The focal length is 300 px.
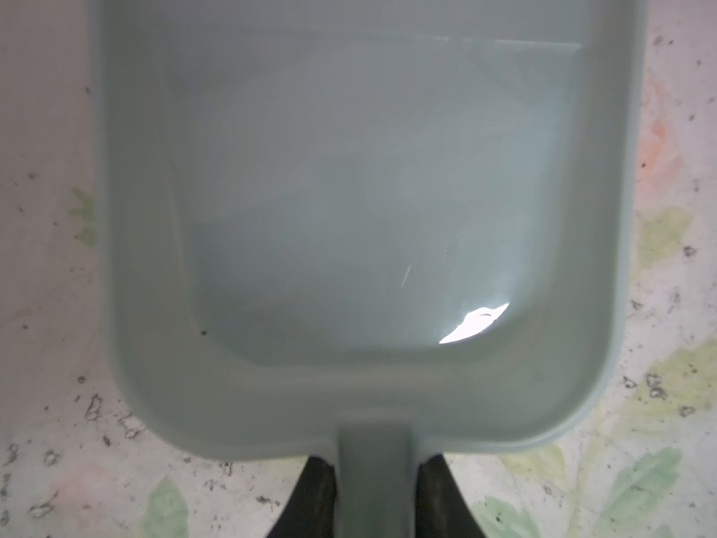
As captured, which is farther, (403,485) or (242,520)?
(242,520)

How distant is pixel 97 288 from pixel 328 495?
0.360 feet

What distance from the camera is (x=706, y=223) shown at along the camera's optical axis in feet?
0.37

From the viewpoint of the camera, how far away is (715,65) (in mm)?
108

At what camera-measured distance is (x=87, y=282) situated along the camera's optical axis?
119 mm

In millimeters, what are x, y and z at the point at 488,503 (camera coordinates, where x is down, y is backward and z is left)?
(90, -124, -54)

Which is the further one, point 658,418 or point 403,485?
point 658,418

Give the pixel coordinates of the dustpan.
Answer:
(365, 387)

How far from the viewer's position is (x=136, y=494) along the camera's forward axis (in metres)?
0.12

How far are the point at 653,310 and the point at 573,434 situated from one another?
0.189ft

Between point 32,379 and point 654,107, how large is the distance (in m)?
0.26

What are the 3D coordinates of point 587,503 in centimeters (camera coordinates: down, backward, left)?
(9.1, -12.4, -9.6)

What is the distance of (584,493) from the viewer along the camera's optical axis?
0.12 meters

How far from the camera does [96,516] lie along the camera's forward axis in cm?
12.6

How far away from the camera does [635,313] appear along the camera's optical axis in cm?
11.7

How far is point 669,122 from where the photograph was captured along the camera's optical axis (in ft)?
0.36

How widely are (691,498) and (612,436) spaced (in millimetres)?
45

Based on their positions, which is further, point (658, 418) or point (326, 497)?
point (658, 418)
